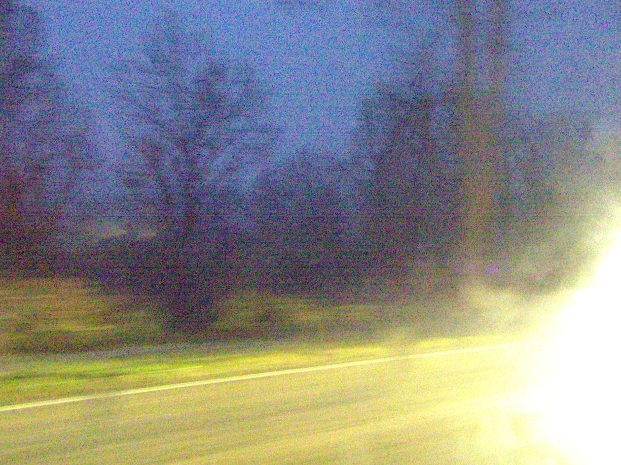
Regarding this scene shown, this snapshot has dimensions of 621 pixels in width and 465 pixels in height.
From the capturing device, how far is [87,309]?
934 centimetres

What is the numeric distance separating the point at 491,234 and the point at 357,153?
99.9 ft

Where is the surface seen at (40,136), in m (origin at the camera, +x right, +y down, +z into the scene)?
(-21.41, -7.28, 39.94)

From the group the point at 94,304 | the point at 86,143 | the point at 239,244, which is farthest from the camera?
the point at 86,143

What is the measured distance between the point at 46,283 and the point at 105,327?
1491 mm

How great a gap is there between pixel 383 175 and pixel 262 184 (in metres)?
14.4

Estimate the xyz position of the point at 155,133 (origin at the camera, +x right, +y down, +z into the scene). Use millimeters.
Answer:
(-12014, -7355, 38598)

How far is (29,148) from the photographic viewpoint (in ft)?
121

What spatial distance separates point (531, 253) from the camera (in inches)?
1983

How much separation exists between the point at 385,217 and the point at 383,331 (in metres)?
37.0

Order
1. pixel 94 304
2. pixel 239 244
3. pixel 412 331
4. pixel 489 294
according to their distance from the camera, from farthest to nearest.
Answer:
1. pixel 239 244
2. pixel 489 294
3. pixel 94 304
4. pixel 412 331

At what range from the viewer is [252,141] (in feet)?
123

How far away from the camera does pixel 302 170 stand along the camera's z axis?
1811 inches

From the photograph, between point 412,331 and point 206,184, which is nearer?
point 412,331

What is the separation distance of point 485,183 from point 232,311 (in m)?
8.65

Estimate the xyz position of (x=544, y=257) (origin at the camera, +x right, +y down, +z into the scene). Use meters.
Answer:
(24.94, 2.54, 50.32)

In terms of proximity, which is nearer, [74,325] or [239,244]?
[74,325]

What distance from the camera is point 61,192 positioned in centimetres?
3761

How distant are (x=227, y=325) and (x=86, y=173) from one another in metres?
35.6

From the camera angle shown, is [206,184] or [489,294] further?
[206,184]

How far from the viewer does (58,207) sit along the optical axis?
31.5 m

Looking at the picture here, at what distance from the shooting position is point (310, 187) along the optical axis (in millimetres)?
49854

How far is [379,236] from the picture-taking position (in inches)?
1800
